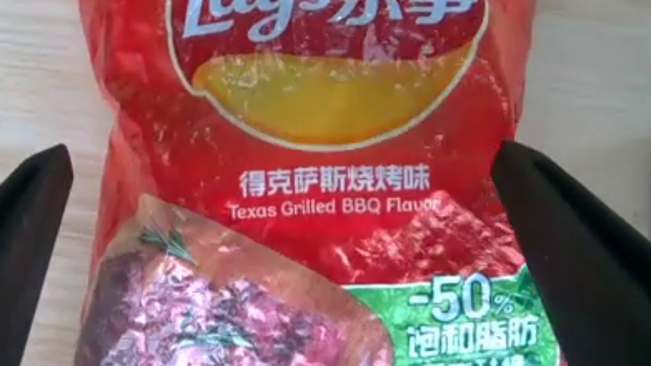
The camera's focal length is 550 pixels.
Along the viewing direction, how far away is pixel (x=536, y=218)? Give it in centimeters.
Around 11.0 centimeters
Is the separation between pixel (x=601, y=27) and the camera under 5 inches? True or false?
False
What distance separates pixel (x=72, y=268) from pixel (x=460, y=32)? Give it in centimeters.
Around 13.8 centimeters
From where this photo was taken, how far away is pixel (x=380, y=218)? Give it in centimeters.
Around 14.1 centimeters
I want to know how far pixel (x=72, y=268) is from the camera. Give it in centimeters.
Around 16.9 centimeters
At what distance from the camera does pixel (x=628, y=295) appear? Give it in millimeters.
Around 86 millimeters
